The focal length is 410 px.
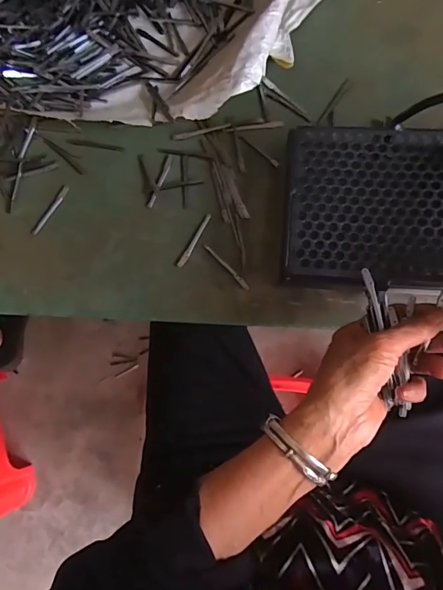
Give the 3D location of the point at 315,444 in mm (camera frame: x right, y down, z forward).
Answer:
(64, 102, 275)

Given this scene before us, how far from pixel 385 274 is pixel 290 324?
109 millimetres

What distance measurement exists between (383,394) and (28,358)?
3.220 feet

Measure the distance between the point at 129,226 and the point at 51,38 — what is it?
0.772 feet

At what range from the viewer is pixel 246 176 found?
1.487 ft

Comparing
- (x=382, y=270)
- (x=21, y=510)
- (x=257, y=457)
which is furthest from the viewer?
(x=21, y=510)

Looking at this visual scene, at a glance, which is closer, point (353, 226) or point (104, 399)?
point (353, 226)

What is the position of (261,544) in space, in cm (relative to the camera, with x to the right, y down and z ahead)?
(3.3, 20.5, 33.3)

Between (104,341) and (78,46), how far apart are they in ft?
2.33

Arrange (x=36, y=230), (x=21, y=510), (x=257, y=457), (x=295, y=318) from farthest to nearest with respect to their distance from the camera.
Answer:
(x=21, y=510) → (x=36, y=230) → (x=295, y=318) → (x=257, y=457)

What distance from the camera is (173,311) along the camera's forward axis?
17.54 inches

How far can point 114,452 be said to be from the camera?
3.382ft

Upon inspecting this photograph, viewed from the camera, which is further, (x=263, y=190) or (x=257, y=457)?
(x=263, y=190)

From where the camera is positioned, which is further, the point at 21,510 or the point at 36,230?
the point at 21,510

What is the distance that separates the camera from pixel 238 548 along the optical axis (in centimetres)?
28.7

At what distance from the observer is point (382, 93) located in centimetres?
46.8

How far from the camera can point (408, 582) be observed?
12.31 inches

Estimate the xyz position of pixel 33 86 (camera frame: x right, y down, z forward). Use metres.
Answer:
(-0.213, -0.236, 0.459)

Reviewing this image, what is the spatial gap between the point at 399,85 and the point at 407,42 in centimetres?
6.2

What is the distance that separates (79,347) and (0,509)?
1.376 feet

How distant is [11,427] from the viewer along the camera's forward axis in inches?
41.11

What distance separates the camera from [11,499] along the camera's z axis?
3.234ft

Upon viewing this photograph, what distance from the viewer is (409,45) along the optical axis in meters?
0.48
